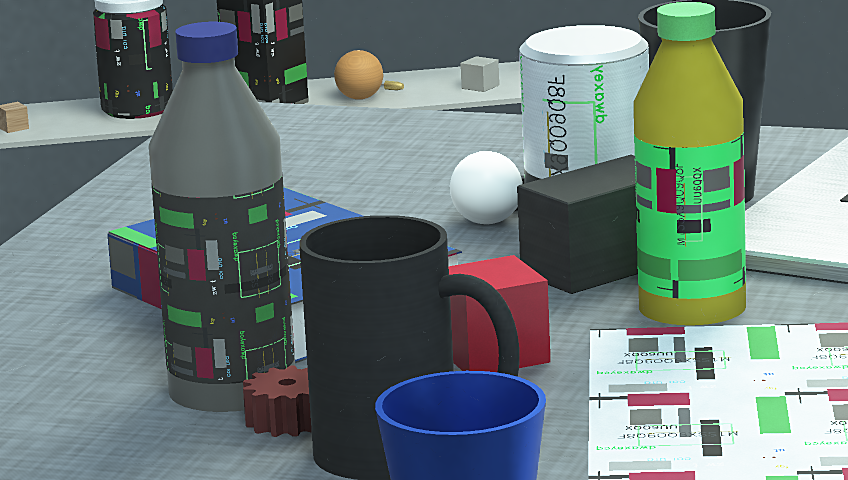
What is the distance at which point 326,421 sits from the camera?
55.84 inches

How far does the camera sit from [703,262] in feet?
5.184

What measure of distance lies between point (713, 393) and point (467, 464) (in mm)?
258

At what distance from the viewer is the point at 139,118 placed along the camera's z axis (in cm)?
345.2

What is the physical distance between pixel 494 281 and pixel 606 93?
0.205 meters

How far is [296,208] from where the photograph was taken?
1.706m

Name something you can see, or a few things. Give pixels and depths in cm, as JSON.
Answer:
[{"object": "block", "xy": [581, 225], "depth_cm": 163.8}, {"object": "gear", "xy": [278, 402], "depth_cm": 146.9}]

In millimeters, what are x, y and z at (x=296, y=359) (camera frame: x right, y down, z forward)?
(-66, 62, 1569)

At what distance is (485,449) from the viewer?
4.170ft

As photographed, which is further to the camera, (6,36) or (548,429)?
(6,36)

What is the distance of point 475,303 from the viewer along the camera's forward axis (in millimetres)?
1524

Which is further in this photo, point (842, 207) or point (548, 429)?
point (842, 207)

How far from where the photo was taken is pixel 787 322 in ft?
5.211

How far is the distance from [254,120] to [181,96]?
0.123ft

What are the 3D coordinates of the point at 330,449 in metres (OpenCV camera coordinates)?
(-0.044, 0.099, 1.422)

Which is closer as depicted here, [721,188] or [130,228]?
[721,188]

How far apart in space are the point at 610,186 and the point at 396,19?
14.093 ft

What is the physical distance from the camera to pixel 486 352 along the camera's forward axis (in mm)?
1535
